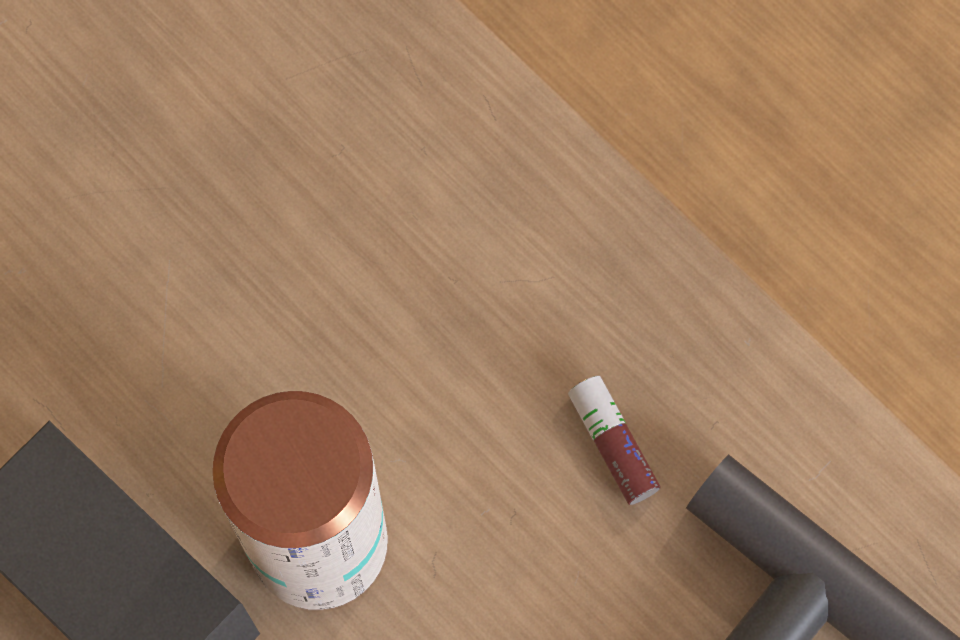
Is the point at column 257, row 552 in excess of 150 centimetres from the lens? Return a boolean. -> False
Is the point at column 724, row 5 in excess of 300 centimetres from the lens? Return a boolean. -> False
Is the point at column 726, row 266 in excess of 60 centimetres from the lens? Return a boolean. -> True
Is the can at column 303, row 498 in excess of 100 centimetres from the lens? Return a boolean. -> False
